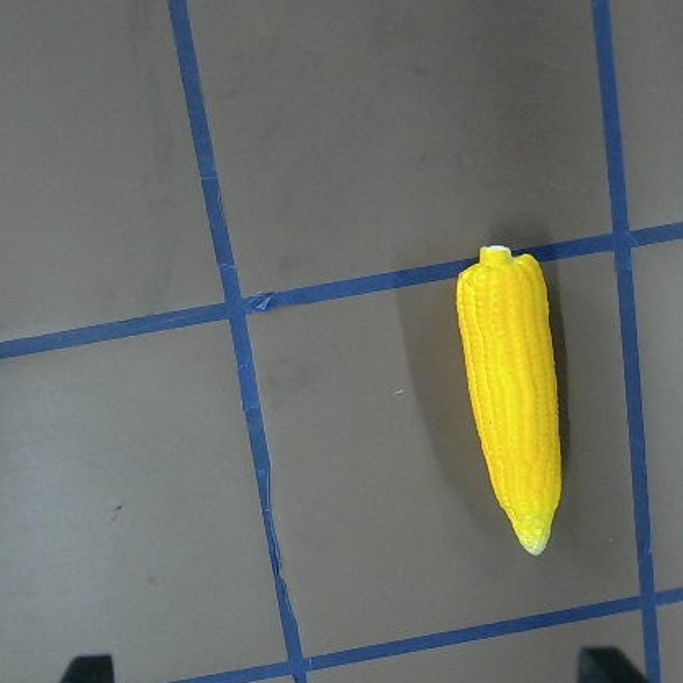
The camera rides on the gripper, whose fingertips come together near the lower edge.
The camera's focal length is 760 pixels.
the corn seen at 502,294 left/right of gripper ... right
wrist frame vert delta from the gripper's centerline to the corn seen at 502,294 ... up: 8.6cm
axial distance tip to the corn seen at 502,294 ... 27.2cm
